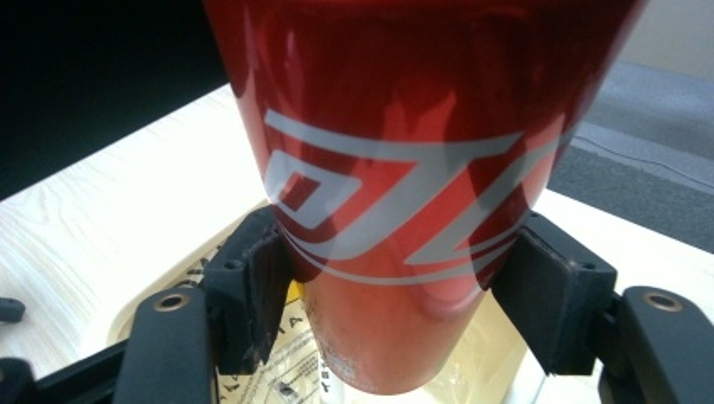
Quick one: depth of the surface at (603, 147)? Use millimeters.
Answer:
Around 1429 mm.
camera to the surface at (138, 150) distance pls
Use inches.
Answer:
Around 18.7 in.
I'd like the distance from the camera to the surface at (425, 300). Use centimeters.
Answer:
Around 7.4 cm.
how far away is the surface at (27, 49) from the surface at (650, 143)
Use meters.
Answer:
Around 1.944 m.
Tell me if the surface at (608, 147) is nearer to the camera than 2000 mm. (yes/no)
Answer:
Yes.
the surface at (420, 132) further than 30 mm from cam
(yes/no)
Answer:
Yes.
